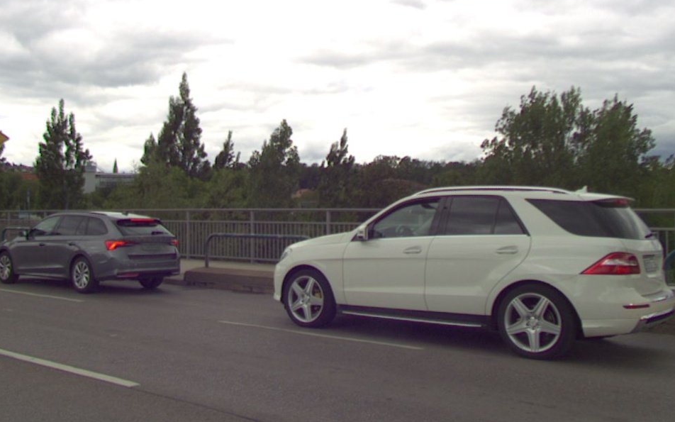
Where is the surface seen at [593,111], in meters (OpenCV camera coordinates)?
(26.97, -10.37, 78.81)

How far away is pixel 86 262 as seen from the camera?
1222cm

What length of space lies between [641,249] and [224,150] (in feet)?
130

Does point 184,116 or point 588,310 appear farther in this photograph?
point 184,116

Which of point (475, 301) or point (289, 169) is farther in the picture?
point (289, 169)

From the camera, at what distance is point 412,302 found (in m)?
8.12

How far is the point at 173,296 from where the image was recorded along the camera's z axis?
12.6 meters

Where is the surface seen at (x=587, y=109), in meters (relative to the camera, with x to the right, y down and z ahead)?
(24.33, -9.82, 72.66)

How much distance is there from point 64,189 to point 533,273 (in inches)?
1301

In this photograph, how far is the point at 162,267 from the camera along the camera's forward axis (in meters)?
12.6

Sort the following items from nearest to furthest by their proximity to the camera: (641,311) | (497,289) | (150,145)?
1. (641,311)
2. (497,289)
3. (150,145)

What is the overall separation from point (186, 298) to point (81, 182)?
2656 centimetres

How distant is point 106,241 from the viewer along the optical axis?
473 inches

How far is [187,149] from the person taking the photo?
113ft

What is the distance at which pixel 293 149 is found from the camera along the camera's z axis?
30083mm

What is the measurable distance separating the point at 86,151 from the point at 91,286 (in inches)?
1012

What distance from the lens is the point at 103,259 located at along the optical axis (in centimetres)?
1207

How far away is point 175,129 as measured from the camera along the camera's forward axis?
35.1m

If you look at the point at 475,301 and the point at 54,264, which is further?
the point at 54,264

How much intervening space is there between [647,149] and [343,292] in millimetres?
75098

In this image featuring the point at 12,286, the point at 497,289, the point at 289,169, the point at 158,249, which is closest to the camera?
the point at 497,289

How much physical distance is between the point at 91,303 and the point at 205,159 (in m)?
24.8

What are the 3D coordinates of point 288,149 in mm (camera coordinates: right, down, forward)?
(-2118, -2543, 29866)
